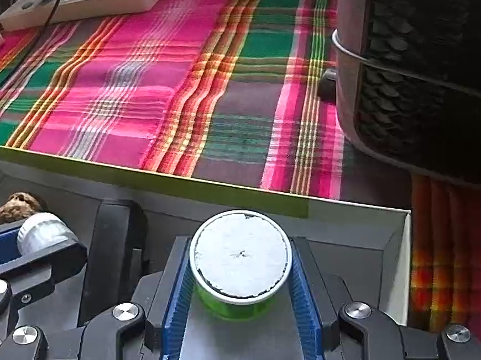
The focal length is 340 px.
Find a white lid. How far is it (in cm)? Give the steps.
Location: (240, 253)
Endpoints: (210, 293), (271, 219)
Apparent size = sqrt((271 - 210)^2 + (293 - 219)^2) = 96 px
Actual size ≈ 3.2 cm
Distance from the camera = focal length * actual size / apparent size = 340 * 3.2 / 96 = 11.3 cm
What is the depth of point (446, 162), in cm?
13.0
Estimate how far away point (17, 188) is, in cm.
18.6
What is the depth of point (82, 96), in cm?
23.3
